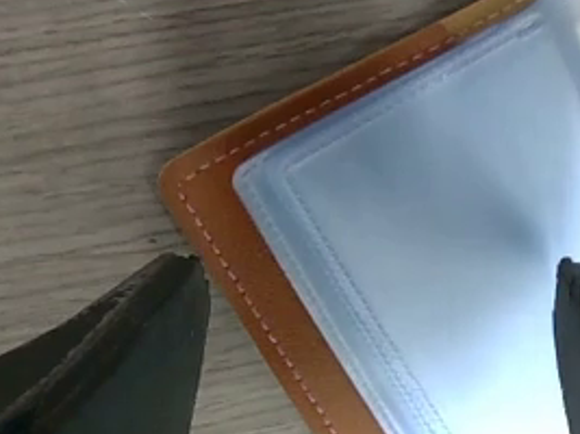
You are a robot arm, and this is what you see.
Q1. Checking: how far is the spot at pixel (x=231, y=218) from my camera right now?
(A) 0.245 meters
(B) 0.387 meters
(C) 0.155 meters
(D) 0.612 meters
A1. (C)

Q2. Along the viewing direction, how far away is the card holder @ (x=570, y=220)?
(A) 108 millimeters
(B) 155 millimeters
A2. (B)

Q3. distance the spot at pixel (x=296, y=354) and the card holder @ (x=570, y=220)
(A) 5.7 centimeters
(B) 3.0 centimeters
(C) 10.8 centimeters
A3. (A)

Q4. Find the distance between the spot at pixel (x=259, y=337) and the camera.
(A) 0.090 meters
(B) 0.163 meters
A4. (B)

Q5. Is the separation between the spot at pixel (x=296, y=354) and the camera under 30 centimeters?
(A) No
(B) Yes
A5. (B)

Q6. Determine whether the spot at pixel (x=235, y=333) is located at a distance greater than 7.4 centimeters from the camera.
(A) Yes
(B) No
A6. (A)

